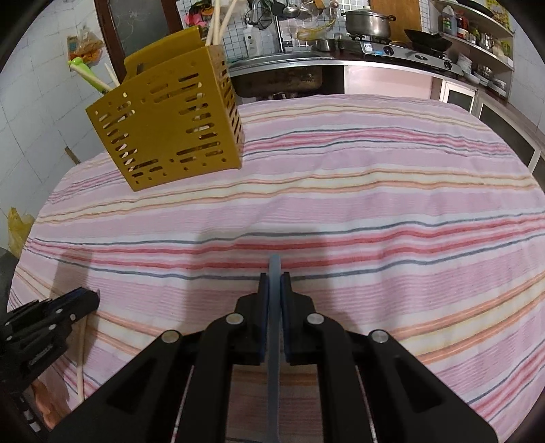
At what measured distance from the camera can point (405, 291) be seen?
0.10 meters

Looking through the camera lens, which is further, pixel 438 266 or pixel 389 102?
pixel 389 102

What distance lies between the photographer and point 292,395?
8.3 cm

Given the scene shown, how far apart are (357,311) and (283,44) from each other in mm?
1388

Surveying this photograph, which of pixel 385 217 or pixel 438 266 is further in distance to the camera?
pixel 385 217

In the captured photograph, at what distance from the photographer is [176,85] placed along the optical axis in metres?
0.14

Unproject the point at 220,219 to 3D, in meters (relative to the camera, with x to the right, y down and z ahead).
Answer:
(-0.043, -0.003, 0.167)

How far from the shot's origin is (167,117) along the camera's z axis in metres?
0.16

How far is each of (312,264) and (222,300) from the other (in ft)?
0.20

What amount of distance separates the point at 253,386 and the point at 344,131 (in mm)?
257

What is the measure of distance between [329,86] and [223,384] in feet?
3.54

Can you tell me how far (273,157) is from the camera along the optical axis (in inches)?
8.41

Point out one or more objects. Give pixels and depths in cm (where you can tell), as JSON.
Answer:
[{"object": "thin blue-grey utensil handle", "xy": [274, 340]}, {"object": "yellow slotted utensil holder", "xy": [170, 125], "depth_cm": 17.1}]

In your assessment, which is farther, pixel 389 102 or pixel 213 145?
pixel 389 102

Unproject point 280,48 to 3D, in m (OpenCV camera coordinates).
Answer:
(0.041, -1.068, 0.945)

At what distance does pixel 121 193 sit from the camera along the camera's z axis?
230 millimetres

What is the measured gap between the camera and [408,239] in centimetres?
12.5

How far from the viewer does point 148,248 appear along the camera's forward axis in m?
0.16
